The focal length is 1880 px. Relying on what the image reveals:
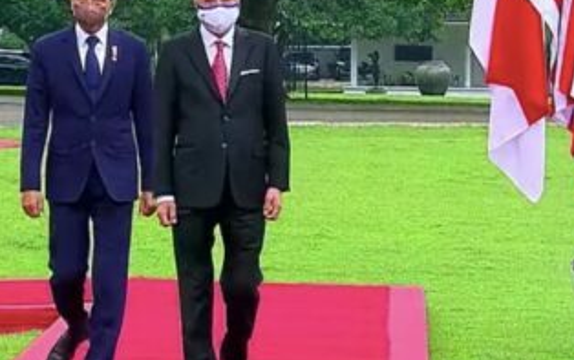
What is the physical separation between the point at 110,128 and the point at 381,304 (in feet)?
11.4

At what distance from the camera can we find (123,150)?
29.7ft

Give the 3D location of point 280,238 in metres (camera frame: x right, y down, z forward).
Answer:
(-0.06, 0.53, 17.01)

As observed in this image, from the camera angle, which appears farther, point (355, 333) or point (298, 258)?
point (298, 258)

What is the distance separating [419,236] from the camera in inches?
681

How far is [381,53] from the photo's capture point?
3002 inches

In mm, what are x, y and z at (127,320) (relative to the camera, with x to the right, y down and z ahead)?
(-948, 836, 11253)

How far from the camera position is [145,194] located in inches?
341

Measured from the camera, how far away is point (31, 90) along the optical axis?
358 inches

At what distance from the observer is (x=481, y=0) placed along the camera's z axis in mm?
8084

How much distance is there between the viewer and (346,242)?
16.8 meters

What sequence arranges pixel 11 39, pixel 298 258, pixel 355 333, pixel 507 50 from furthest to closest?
pixel 11 39 → pixel 298 258 → pixel 355 333 → pixel 507 50

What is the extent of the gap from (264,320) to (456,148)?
18.5 meters

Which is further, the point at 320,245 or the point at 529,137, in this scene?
the point at 320,245

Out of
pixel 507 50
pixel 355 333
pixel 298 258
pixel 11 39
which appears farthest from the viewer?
pixel 11 39

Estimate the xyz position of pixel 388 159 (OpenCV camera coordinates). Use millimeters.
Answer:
(1455, -288, 26930)

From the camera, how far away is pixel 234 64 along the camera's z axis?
8.59 metres

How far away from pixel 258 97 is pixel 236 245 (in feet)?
2.24

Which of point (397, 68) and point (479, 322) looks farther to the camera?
point (397, 68)

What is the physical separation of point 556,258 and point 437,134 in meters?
17.6

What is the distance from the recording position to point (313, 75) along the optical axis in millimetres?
73601

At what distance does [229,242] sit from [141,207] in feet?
1.51

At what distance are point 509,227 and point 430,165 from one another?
7.82m
